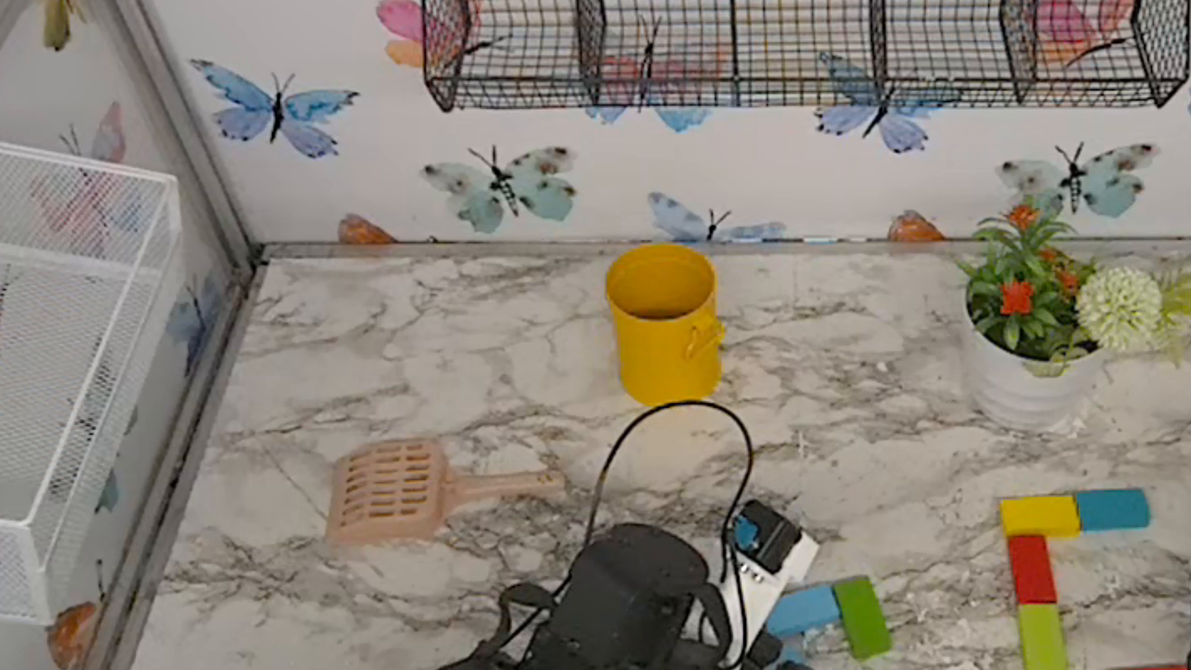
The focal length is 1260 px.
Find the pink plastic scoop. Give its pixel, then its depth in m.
(384, 491), 1.037 m
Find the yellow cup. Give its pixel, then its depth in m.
(665, 306), 1.043 m
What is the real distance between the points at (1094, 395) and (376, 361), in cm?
64.9
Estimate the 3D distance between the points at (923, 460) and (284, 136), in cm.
65.6
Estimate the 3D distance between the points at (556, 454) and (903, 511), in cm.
29.9
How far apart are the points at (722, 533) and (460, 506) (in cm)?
42.2
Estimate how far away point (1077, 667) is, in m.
0.957
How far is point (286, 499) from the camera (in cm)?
105.7
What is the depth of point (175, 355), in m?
1.187
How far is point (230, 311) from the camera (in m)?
1.250
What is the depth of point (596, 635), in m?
0.624
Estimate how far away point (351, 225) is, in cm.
125.2
